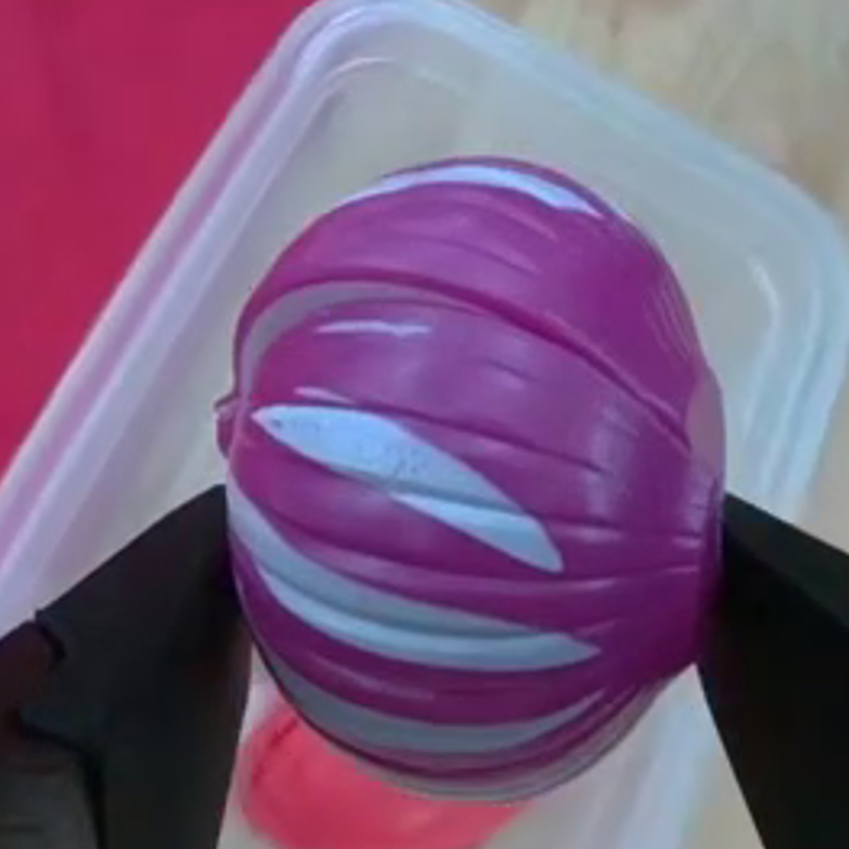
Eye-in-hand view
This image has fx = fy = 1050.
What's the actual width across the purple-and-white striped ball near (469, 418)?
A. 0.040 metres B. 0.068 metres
A
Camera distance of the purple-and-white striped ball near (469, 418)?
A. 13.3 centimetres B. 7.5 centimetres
B
